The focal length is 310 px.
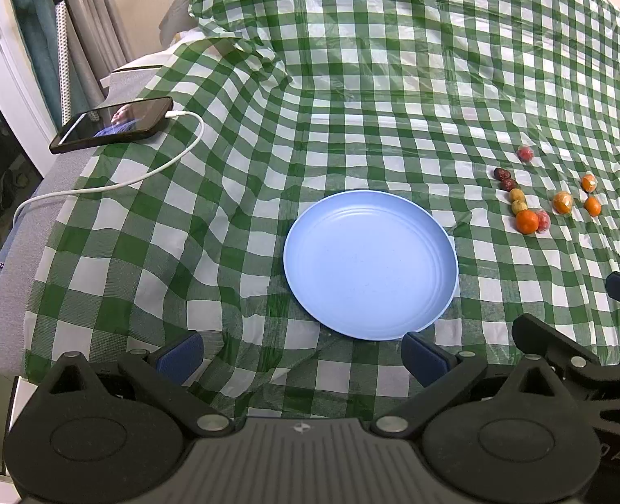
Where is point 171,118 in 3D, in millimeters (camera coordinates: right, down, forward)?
(-165, -161, 313)

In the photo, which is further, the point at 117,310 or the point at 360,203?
the point at 360,203

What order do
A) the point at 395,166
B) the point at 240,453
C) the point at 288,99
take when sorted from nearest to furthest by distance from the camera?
the point at 240,453
the point at 395,166
the point at 288,99

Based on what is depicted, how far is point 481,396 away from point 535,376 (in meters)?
0.020

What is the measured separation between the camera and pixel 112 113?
287 mm

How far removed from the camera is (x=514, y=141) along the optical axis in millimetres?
484

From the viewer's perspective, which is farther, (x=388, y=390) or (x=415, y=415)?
(x=388, y=390)

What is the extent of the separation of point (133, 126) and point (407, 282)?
13.87 inches

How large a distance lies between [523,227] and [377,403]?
1.058 feet

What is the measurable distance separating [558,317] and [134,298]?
0.467 meters

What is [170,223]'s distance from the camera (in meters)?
0.266

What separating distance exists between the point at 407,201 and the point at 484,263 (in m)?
0.130

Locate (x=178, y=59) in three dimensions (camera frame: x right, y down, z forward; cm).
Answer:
(-20.0, -29.9, 37.0)

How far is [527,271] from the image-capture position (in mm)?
333

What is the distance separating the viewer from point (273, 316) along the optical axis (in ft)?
1.008

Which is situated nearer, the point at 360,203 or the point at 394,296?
the point at 394,296

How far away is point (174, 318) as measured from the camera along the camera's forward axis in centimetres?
23.8

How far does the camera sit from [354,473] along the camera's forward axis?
0.145 ft

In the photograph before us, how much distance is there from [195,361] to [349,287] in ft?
0.767

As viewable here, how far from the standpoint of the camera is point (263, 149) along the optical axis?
439 millimetres

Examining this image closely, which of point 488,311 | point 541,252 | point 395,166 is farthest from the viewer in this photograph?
point 395,166

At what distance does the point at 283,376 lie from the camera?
0.278 m

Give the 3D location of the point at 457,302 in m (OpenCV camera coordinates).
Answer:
(0.171, 0.057, 0.320)
